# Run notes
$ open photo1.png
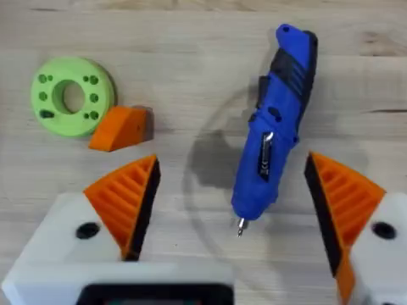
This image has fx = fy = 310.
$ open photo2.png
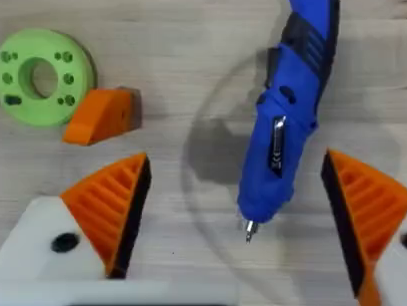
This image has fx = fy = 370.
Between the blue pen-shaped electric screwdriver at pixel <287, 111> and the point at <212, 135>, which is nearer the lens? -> blue pen-shaped electric screwdriver at pixel <287, 111>
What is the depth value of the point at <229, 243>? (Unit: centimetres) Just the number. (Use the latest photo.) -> 36.5
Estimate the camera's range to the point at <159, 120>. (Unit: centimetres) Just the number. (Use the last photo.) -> 35.4
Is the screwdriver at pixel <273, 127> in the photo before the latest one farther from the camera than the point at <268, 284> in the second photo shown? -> No.
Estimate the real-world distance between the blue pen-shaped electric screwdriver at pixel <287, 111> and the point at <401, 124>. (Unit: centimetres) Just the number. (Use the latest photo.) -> 11.6
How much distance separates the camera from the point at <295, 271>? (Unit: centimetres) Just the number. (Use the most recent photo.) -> 36.1
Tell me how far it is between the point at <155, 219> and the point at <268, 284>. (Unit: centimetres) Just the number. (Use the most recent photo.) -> 13.1
